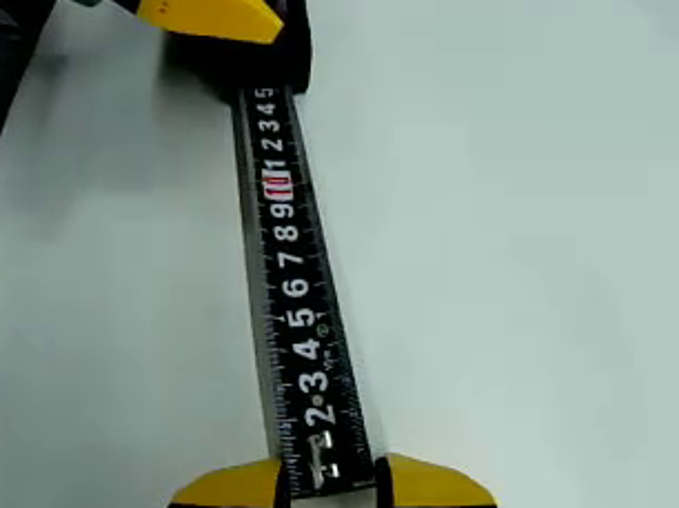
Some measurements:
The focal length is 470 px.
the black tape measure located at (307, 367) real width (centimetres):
2.4
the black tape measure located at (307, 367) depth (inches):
4.9
